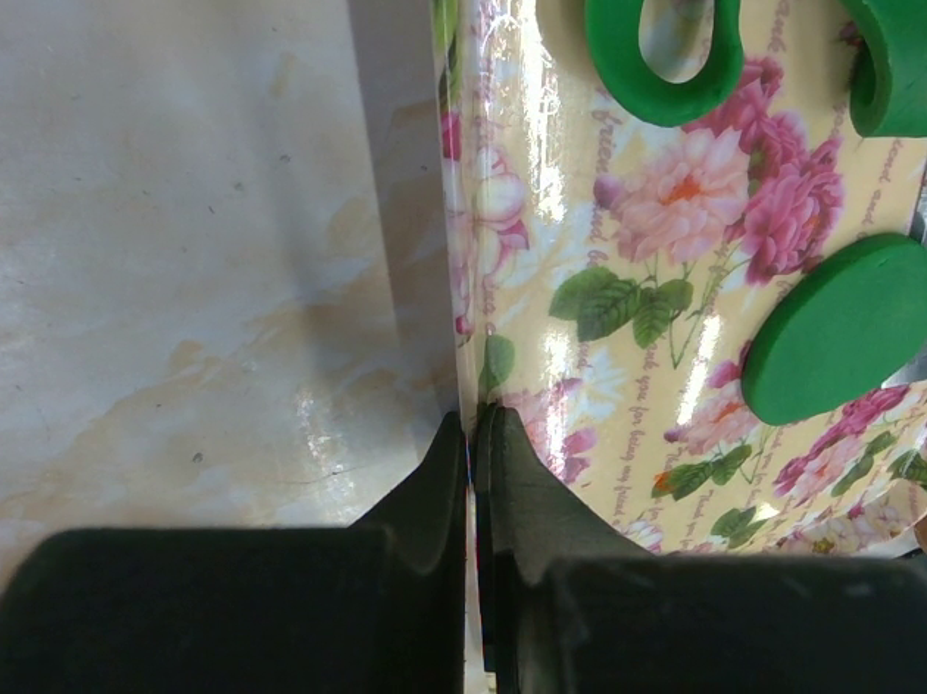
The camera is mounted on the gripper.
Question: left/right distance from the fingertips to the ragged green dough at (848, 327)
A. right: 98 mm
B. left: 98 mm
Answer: A

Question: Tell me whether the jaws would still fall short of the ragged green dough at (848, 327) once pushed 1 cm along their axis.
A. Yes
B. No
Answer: A

